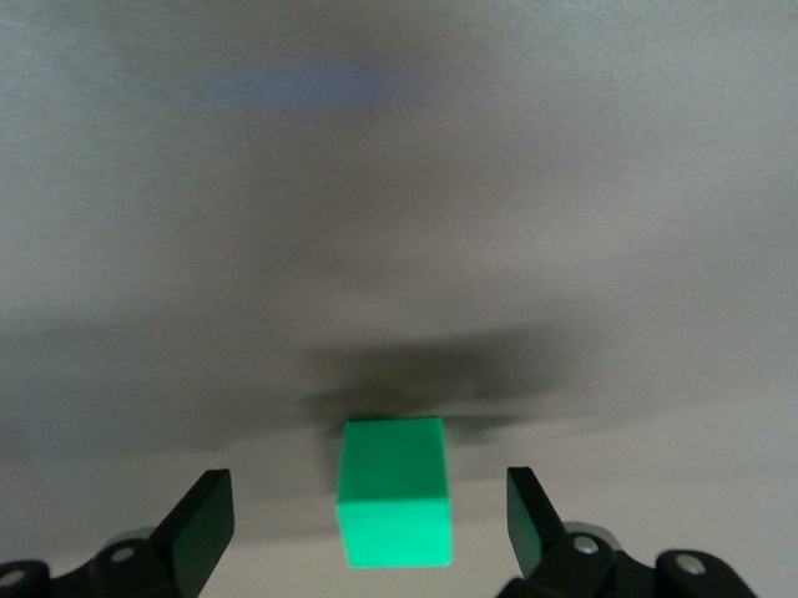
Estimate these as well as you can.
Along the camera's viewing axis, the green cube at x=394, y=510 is 5.9 inches out.
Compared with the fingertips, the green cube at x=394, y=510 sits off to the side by 0.3 inches right.
